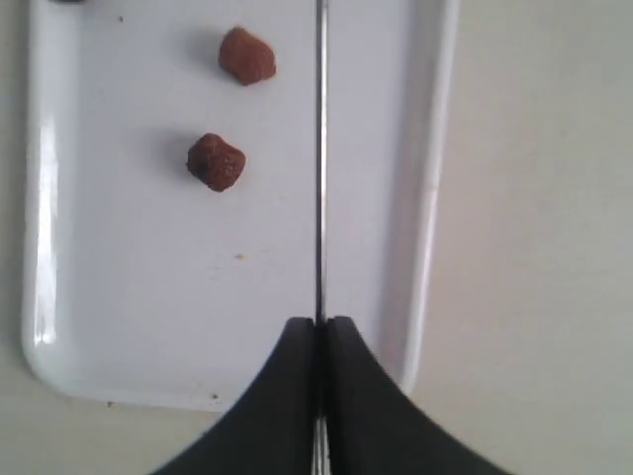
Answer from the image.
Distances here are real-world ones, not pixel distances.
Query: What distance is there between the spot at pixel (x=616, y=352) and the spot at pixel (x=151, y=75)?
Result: 10.1 inches
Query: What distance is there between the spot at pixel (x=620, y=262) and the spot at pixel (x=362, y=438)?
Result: 8.3 inches
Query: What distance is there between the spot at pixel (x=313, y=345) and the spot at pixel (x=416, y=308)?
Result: 5.5 inches
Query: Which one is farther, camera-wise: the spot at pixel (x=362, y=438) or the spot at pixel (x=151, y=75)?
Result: The spot at pixel (x=151, y=75)
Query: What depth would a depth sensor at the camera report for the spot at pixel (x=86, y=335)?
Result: 9.7 inches
